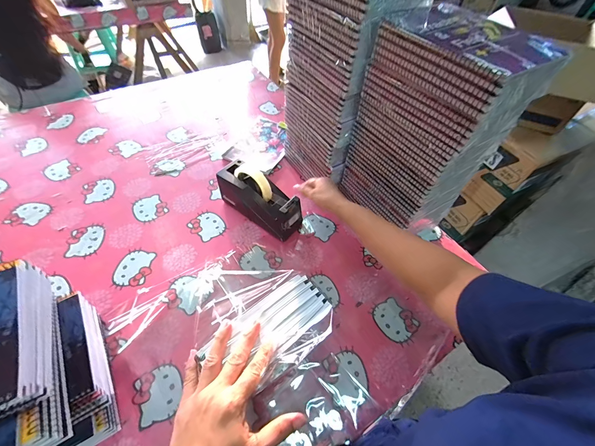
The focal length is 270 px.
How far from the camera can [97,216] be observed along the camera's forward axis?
63.4cm

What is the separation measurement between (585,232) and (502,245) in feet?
1.004

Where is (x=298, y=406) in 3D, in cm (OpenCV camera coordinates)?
(0.2, 30.1, 44.3)

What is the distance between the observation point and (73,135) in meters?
0.811

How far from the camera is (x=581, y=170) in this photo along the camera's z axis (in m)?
0.915

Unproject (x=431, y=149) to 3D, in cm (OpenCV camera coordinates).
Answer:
(20.2, -11.1, 40.9)

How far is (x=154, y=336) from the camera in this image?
1.602 feet

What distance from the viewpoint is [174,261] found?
0.575 metres

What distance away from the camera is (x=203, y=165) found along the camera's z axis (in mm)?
756

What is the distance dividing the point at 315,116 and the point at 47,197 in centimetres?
67.5

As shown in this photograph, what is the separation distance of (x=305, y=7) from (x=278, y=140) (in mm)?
392

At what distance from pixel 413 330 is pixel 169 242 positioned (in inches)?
21.07

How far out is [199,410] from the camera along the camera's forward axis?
9.82 inches

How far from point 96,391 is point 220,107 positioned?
846mm

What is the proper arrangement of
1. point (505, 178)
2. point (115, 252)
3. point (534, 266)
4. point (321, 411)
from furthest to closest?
point (534, 266) → point (505, 178) → point (115, 252) → point (321, 411)

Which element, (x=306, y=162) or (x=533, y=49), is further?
(x=306, y=162)

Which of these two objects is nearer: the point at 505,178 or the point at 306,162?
the point at 306,162

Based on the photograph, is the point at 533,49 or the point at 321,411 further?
the point at 321,411

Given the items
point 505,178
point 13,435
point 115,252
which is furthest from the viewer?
point 505,178

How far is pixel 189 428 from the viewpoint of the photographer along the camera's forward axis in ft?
0.801

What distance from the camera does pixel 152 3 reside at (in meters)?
1.482

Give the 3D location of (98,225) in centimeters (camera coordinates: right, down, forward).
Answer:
(-45.3, 0.6, 61.9)

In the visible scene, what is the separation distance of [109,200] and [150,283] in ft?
0.895
